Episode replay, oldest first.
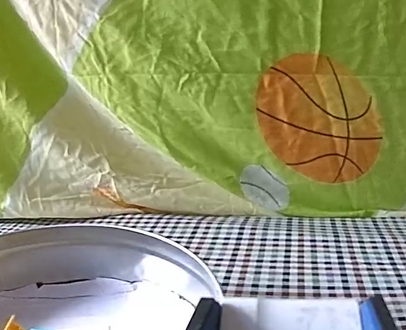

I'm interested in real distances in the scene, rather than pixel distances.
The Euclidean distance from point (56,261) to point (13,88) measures twenty-eight centimetres.
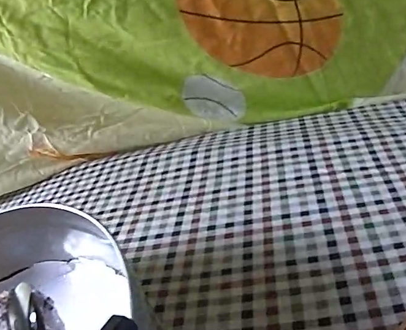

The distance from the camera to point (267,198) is twenty-nine centimetres.
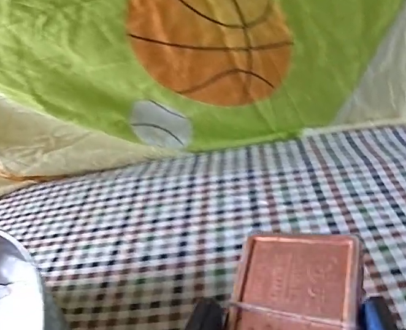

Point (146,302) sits twenty-three centimetres from the camera.
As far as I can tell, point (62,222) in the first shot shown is fifty-one centimetres from the camera.
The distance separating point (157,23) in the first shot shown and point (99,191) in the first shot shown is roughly twenty-three centimetres.
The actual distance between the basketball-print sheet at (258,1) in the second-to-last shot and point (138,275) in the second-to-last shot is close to twenty-six centimetres.
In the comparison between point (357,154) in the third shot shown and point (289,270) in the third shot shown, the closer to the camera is point (289,270) in the third shot shown.
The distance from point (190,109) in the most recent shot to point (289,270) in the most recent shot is twenty-nine centimetres.
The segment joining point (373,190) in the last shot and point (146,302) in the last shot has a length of twenty centimetres.
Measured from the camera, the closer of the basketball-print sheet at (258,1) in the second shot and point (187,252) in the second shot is point (187,252) in the second shot.
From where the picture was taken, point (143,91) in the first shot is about forty-five centimetres away.
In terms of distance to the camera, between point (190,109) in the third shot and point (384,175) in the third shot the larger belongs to point (190,109) in the third shot.
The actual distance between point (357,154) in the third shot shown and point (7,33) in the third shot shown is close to thirty-eight centimetres.
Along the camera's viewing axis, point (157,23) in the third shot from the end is forty-two centimetres out.
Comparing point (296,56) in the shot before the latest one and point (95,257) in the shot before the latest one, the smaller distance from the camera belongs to point (95,257) in the shot before the latest one.
